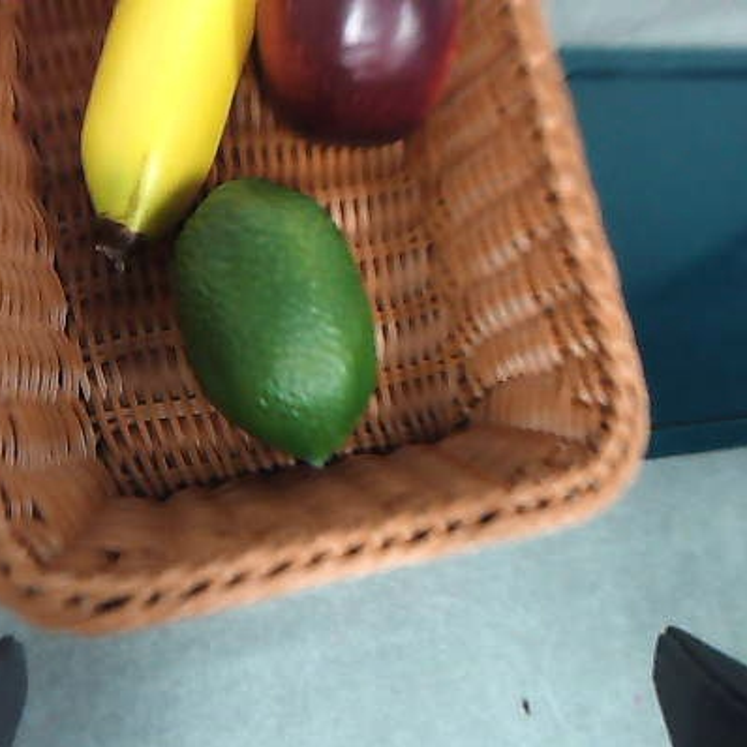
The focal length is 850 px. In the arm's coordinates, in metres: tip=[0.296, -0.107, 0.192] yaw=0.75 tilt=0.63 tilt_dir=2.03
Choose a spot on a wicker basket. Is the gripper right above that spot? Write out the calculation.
Wicker basket: at (295, 545)
Going straight down, the gripper lands at: (246, 659)
Offset right in the image ≈ 0.007 m
Offset up in the image ≈ 0.029 m
Image right, in the arm's axes = (cos(yaw), sin(yaw)) = (cos(0.75), sin(0.75)) = (0.732, 0.682)
Image up, in the arm's axes = (-sin(yaw), cos(yaw)) = (-0.682, 0.732)
Move = offset right × image right + offset up × image up = 0.007 × (0.732, 0.682) + 0.029 × (-0.682, 0.732) = (-0.015, 0.026) m
New position = tip + move = (0.296, -0.107) + (-0.015, 0.026) = (0.281, -0.081) m
Length of the move = √((-0.015)² + 0.026²) = 0.030 m
Lined up (within 0.02 m)? 0.030 ≥ 0.02, so no
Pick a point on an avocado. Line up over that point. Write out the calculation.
Avocado: at (276, 316)
Going straight down, the gripper lands at: (246, 659)
Offset right in the image ≈ 0.001 m
Offset up in the image ≈ 0.093 m
Image right, in the arm's axes = (cos(yaw), sin(yaw)) = (cos(0.75), sin(0.75)) = (0.732, 0.682)
Image up, in the arm's axes = (-sin(yaw), cos(yaw)) = (-0.682, 0.732)
Move = offset right × image right + offset up × image up = 0.001 × (0.732, 0.682) + 0.093 × (-0.682, 0.732) = (-0.063, 0.069) m
New position = tip + move = (0.296, -0.107) + (-0.063, 0.069) = (0.233, -0.038) m
Length of the move = √((-0.063)² + 0.069²) = 0.093 m
Lined up already (within 0.02 m)? 0.093 ≥ 0.02, so no
